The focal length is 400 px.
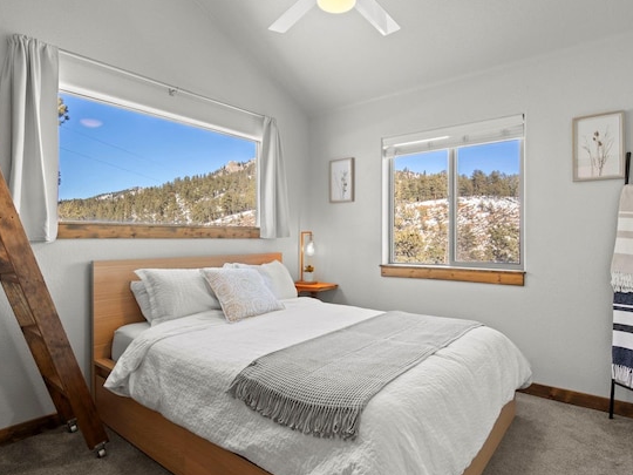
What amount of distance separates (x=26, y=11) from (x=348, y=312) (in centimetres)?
276

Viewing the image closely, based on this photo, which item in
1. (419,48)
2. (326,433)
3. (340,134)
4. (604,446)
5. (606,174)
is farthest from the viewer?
(340,134)

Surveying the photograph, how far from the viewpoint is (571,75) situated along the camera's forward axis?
2853 millimetres

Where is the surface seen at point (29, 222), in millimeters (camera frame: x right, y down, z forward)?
(-1704, -90, 2413)

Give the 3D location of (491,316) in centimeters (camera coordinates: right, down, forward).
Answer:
(141, 63, 320)

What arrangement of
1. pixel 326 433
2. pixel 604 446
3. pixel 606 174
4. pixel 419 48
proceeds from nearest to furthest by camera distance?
pixel 326 433 → pixel 604 446 → pixel 606 174 → pixel 419 48

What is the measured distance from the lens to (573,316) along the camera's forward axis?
2840mm

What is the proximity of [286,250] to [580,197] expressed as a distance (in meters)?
2.60

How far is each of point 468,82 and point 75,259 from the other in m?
3.26

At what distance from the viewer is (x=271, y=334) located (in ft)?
7.38

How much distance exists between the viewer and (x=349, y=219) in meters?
4.09

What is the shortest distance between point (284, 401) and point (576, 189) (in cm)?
257

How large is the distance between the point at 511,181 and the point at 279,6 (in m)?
2.30

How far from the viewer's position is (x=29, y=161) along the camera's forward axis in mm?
2411

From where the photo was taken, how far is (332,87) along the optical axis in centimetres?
389

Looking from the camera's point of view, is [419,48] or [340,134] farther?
[340,134]

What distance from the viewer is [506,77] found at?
3135 millimetres

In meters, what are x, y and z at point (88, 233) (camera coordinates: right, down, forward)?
(-1.53, -0.02, 2.72)

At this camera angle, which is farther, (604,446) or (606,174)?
(606,174)

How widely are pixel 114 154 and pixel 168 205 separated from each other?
54 centimetres

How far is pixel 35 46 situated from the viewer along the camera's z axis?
7.92 feet

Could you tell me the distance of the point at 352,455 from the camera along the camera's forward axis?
1.31 metres

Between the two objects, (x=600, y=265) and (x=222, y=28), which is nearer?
(x=600, y=265)
